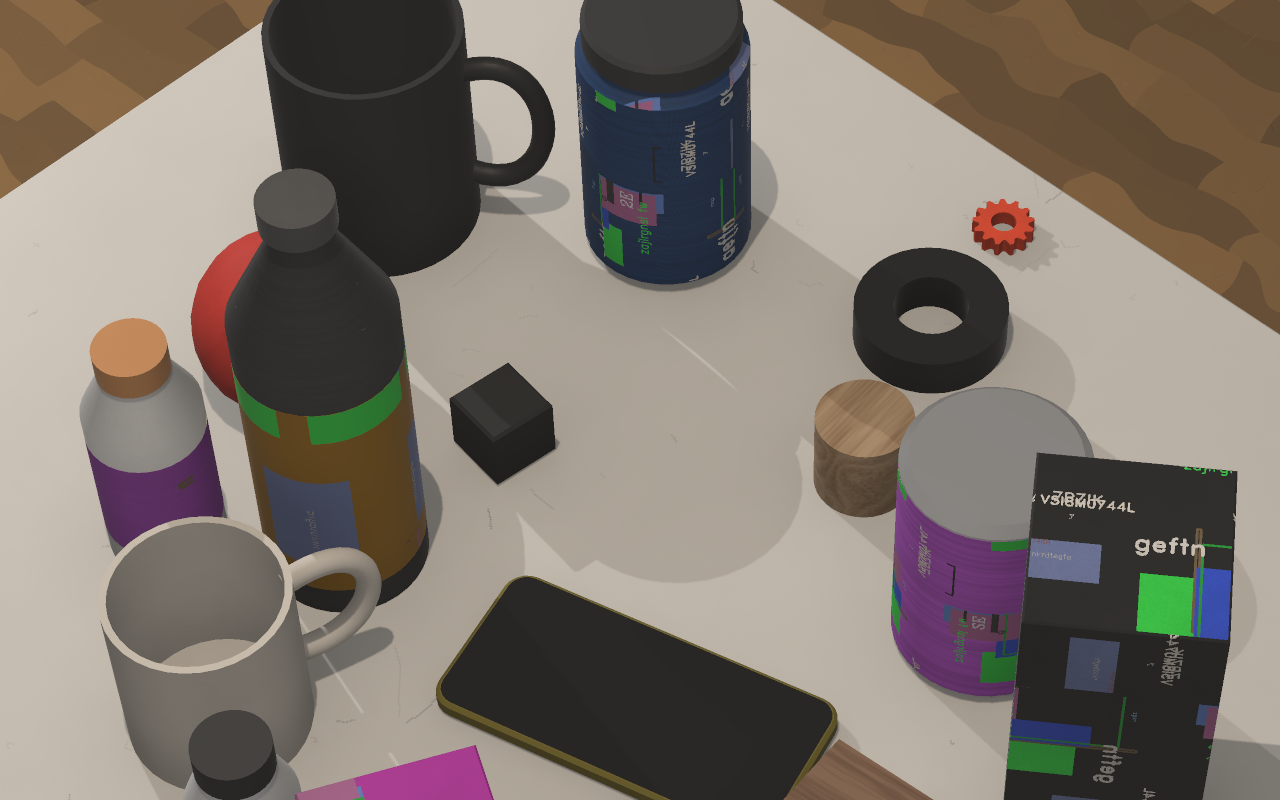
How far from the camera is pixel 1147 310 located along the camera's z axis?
58.57 inches

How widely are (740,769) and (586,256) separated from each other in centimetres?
28.2

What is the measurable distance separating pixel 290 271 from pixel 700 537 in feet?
0.78

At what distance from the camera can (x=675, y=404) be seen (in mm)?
1462

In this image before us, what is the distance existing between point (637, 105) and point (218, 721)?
0.34 meters

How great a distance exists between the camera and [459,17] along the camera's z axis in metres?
1.46

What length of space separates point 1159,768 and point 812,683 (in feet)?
0.65

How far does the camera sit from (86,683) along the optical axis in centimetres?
137.8

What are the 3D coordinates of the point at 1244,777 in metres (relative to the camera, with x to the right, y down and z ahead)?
(0.234, 0.146, 1.335)

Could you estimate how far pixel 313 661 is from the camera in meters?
1.38

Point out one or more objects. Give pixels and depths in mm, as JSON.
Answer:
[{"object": "jar", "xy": [664, 135], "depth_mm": 1425}, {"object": "mug", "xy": [396, 135], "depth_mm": 1447}]

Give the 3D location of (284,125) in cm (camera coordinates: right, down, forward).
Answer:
(-15.1, -11.6, 146.5)

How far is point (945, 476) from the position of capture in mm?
1293

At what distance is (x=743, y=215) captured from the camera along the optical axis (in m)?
1.49

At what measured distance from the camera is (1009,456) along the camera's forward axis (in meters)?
1.30

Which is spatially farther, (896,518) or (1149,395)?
(1149,395)

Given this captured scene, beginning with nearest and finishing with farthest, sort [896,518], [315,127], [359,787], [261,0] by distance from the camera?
[359,787] → [896,518] → [315,127] → [261,0]

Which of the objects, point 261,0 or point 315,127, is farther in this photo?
point 261,0
